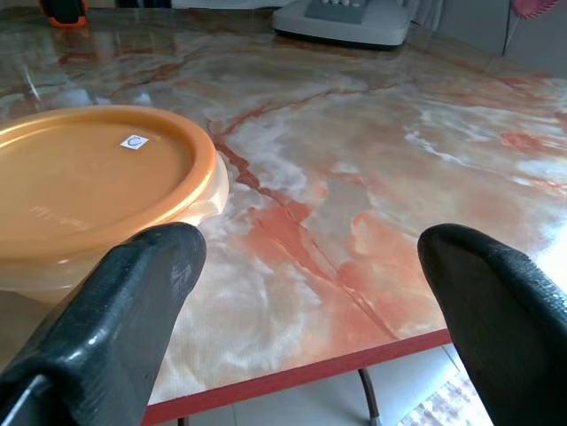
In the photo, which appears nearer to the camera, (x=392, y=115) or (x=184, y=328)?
(x=184, y=328)

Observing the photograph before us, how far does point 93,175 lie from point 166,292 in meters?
0.127

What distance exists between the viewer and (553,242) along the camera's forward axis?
0.791 feet

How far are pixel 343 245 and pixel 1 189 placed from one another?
18.2 centimetres

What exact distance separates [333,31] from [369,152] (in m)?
0.374

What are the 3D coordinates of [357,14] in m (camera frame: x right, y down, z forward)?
(0.125, -0.328, 0.602)

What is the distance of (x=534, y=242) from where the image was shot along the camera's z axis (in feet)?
0.786

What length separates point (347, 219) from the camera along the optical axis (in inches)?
9.70

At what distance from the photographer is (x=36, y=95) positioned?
37.9cm

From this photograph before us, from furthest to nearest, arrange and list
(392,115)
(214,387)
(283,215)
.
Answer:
(392,115)
(283,215)
(214,387)

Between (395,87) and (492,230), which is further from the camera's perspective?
(395,87)

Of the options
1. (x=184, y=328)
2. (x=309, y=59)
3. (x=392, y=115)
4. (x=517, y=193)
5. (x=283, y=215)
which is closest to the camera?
(x=184, y=328)

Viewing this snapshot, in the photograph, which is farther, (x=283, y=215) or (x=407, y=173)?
(x=407, y=173)

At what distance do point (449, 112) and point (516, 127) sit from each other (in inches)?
2.80

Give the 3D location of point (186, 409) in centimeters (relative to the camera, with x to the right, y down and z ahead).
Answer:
(-4.2, 8.6, 15.3)

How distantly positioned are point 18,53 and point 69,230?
0.486 m

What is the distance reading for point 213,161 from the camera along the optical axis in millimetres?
179

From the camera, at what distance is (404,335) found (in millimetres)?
177

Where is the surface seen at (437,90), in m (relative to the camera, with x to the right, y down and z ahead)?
(0.203, -0.156, 0.470)

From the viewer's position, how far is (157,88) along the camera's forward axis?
41.3 cm

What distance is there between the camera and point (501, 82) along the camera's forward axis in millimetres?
512

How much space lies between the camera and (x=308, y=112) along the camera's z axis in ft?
1.267

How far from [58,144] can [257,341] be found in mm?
152
